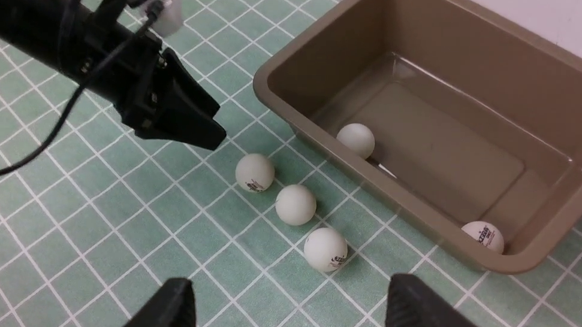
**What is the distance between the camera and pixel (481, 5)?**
About 57.3 centimeters.

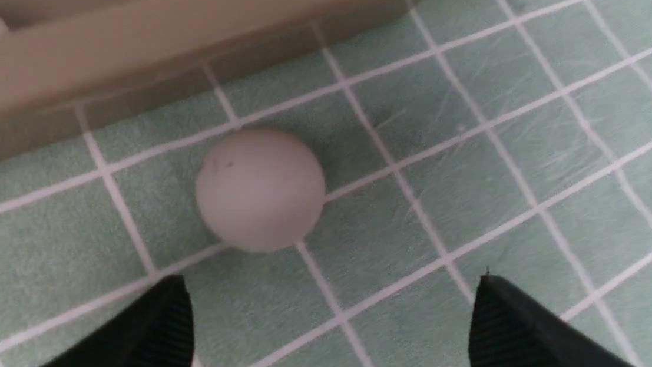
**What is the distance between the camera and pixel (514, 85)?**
About 24.0 centimeters.

